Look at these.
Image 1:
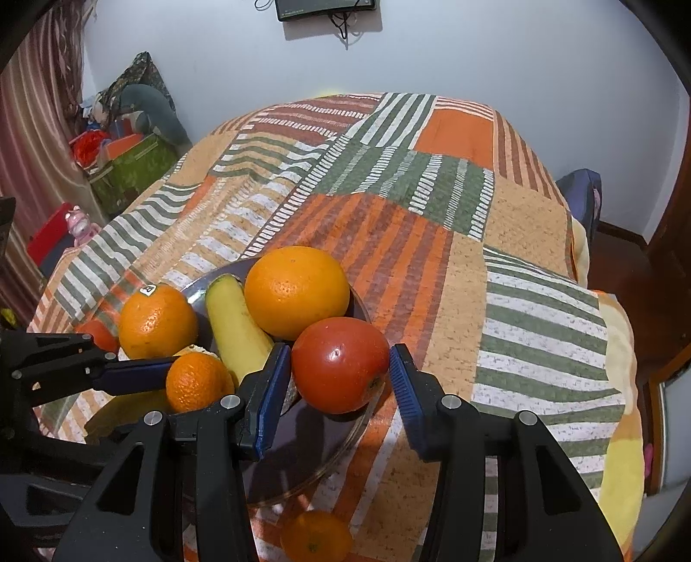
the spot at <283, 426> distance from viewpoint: 135 mm
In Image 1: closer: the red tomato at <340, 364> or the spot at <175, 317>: the red tomato at <340, 364>
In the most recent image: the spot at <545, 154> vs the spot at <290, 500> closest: the spot at <290, 500>
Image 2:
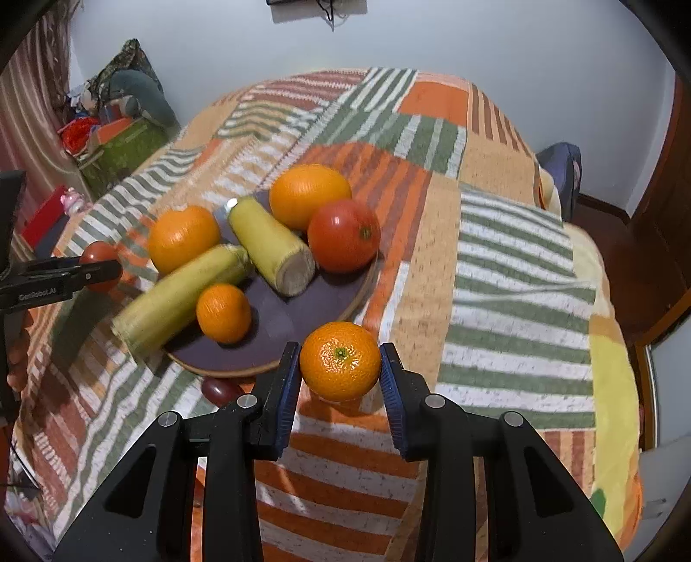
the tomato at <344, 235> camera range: 154 mm
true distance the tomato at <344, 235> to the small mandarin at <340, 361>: 79 mm
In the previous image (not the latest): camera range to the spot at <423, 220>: 257 mm
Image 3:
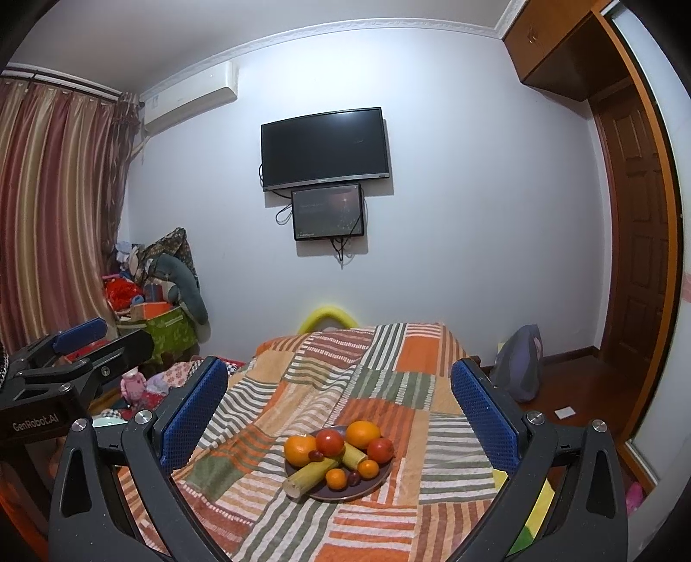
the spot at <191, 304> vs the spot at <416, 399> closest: the spot at <416, 399>
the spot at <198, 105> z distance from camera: 1396 mm
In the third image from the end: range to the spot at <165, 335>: 148 mm
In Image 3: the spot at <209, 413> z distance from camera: 95 mm
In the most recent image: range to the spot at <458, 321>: 1496 mm
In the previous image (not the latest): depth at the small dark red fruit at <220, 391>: 135 mm
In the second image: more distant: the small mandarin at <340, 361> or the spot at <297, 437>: the spot at <297, 437>
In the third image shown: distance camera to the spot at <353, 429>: 434 mm
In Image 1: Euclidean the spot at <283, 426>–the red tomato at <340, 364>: 66 mm
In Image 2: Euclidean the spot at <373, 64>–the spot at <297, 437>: 1299 mm
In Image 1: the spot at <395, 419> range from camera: 132 mm
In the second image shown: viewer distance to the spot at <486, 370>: 140 mm
